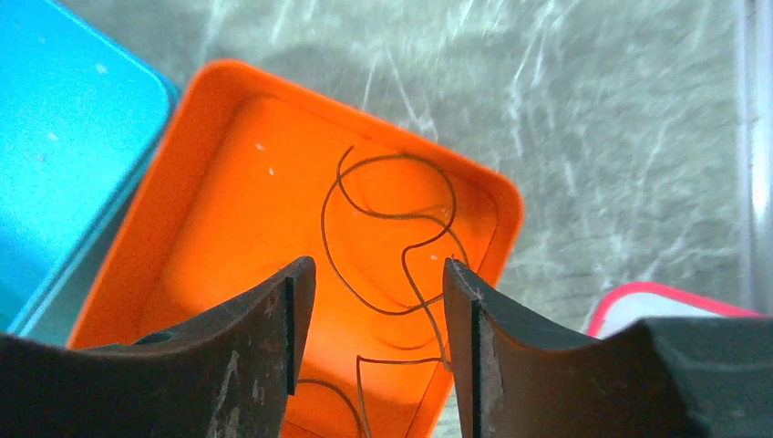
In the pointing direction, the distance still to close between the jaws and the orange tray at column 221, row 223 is eight centimetres.
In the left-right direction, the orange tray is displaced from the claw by ten centimetres left.
